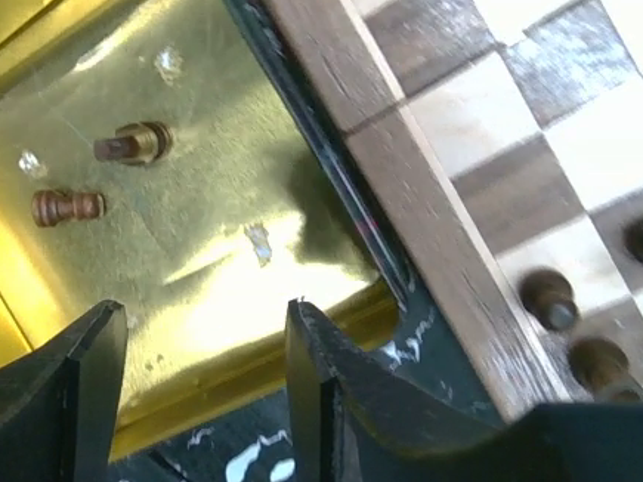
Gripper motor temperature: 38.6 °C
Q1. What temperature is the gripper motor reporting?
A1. The gripper motor is reporting 38.6 °C.

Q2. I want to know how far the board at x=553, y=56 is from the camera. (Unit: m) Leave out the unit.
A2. 0.202

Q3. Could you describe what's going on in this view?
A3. A shiny gold-coloured tray holding two small brown pieces sits beside a wooden checkered board with a few dark pieces on it. Both rest on a dark surface with white marbled streaks. Black gripper fingers reach in from the bottom of the view.

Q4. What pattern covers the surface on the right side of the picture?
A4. Checkered light and dark squares

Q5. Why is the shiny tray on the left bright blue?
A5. The tray isn't blue; it's a shiny gold colour.

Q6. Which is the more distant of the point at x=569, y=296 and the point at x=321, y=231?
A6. point at x=321, y=231

